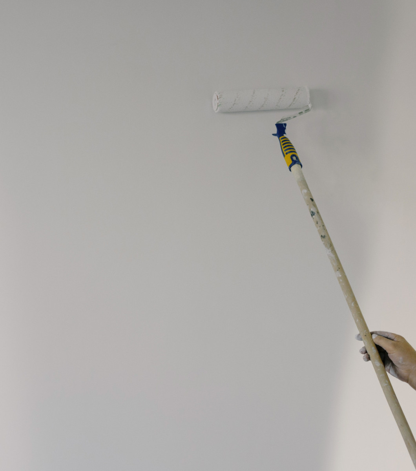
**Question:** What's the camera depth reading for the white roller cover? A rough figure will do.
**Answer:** Approx. 157 centimeters

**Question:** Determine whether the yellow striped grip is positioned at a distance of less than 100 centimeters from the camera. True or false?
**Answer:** False

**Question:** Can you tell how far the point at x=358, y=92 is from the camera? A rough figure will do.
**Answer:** Approx. 168 centimeters

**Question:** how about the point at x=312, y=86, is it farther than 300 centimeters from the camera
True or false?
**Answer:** False

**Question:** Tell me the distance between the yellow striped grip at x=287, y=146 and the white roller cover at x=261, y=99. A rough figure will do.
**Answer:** Approx. 16 centimeters

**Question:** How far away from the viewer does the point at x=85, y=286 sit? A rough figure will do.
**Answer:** Approx. 155 centimeters

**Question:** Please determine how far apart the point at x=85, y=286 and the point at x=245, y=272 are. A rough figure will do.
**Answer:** Approx. 43 centimeters

